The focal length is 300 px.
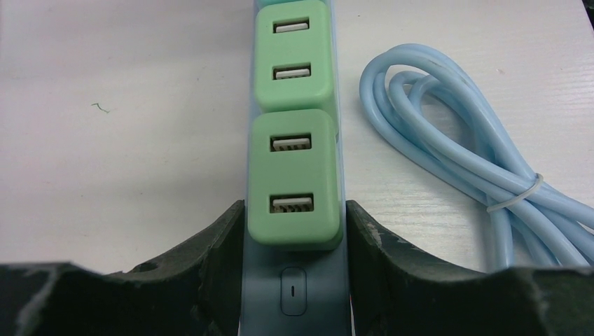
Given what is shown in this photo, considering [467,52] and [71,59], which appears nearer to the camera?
[467,52]

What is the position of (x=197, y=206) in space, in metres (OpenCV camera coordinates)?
(-0.058, 0.021, 0.170)

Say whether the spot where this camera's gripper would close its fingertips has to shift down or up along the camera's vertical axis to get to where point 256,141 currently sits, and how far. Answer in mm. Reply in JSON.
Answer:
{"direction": "up", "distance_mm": 27}

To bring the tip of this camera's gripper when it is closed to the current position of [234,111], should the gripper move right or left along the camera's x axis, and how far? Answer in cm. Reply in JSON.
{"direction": "left", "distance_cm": 4.0}

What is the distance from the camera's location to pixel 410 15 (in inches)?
7.53

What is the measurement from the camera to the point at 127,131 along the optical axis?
19.6 centimetres

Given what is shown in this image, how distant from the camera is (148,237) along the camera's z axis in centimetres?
16.8

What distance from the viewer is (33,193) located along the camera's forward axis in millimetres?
192

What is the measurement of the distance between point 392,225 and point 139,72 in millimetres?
197

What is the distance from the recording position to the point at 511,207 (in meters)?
0.126

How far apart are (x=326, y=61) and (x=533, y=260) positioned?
12.0cm

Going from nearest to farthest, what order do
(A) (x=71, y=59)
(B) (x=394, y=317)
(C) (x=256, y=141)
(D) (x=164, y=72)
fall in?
(B) (x=394, y=317)
(C) (x=256, y=141)
(D) (x=164, y=72)
(A) (x=71, y=59)

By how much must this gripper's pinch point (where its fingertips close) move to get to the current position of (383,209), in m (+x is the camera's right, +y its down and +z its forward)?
(0.043, 0.002, 0.004)

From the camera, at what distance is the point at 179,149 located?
18.5cm

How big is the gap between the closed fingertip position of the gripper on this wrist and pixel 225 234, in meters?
0.055

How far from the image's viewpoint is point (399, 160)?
160mm

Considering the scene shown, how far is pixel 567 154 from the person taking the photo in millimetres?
148

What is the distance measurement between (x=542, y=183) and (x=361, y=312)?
0.096 m

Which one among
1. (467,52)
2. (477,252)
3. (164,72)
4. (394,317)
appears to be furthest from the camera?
(164,72)

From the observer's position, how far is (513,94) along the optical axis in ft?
0.534

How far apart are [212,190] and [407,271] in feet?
0.423

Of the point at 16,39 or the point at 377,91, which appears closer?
the point at 377,91

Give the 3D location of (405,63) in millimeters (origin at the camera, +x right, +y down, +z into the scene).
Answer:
(49, -49, 141)

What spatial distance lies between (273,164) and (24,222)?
0.636 ft

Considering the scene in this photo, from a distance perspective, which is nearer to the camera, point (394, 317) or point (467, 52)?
point (394, 317)

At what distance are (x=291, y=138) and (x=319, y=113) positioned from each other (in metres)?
0.011

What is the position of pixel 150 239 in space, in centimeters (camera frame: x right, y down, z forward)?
(-8.4, 3.9, 16.8)
